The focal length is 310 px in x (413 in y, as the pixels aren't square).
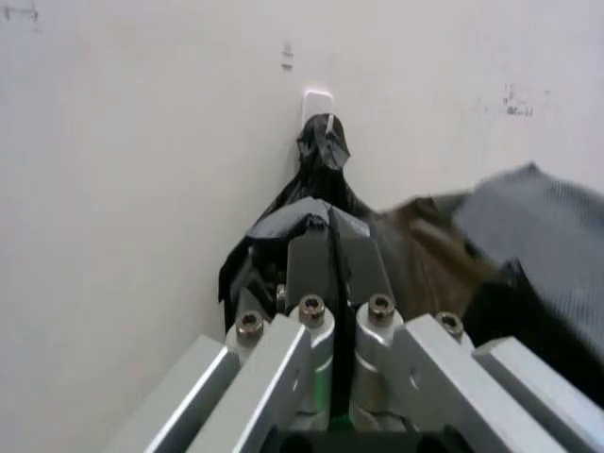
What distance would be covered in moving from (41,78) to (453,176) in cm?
67.3

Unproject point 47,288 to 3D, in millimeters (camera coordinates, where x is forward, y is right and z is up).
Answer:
(335, -281, -48)

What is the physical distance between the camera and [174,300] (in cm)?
40.5

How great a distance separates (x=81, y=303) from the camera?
0.35 meters

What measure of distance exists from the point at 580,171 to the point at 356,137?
0.86 meters

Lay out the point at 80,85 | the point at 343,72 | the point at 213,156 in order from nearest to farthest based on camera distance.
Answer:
the point at 80,85 → the point at 213,156 → the point at 343,72

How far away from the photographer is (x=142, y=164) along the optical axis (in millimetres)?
361

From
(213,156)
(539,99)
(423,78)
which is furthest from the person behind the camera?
(539,99)

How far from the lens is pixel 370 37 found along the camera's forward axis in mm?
486

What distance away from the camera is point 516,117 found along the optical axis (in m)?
0.72

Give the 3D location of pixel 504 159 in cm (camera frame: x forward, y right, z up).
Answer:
(72.4, 48.0, 12.5)

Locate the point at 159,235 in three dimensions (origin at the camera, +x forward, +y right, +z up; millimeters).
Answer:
(382, -179, -5)

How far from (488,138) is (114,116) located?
0.71 m

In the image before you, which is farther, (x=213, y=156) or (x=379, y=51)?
(x=379, y=51)

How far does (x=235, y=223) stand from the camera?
1.407 ft

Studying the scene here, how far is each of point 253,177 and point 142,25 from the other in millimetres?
186

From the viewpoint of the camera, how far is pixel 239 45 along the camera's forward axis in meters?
0.39

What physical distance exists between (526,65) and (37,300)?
952mm

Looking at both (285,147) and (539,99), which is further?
(539,99)

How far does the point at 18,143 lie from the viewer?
0.30 metres

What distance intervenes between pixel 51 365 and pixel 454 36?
2.405ft

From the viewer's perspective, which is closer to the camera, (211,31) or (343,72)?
(211,31)

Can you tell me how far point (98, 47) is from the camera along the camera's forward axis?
322 mm
